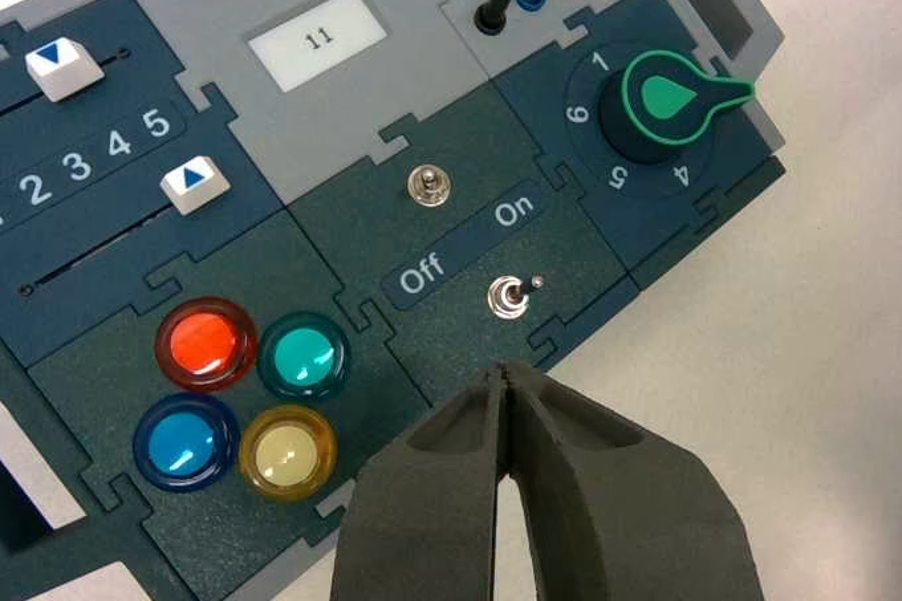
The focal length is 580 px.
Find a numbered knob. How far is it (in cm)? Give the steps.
Pixel: (663, 100)
Edges: (637, 56), (698, 137)
Size in the image = √((698 - 637)² + (137 - 56)²) = 101 px
Physical size ≈ 4.3 cm
Depth = focal length × physical size / size in the image = 580 × 4.3 / 101 = 24.7 cm
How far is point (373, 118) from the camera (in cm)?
22.9
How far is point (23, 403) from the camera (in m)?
0.186
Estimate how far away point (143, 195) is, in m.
0.204
